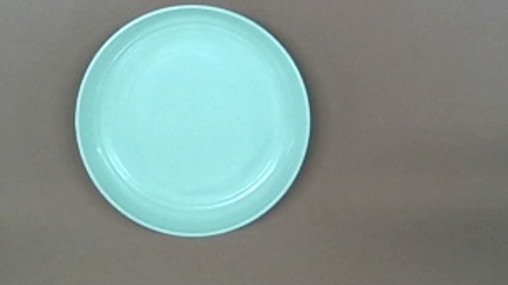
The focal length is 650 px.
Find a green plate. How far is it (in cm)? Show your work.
Location: (192, 120)
Opposite edges: (75, 121), (310, 121)
Size in pixels = 310 - 75 = 235 px
Real size: about 20.0 cm
Depth = focal length * real size / size in pixels = 650 * 20.0 / 235 = 55.3 cm
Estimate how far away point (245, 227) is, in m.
0.58
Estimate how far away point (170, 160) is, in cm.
57.0
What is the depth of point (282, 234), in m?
0.58
